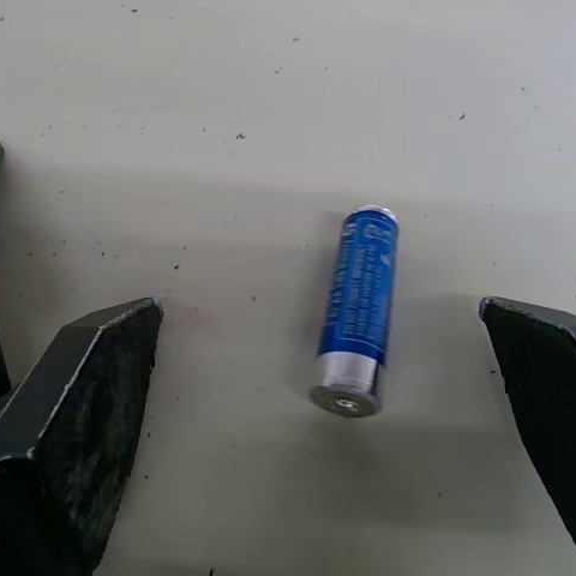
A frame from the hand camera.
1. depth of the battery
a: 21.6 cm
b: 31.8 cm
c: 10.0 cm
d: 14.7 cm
c: 10.0 cm
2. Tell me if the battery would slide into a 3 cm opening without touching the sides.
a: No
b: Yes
b: Yes
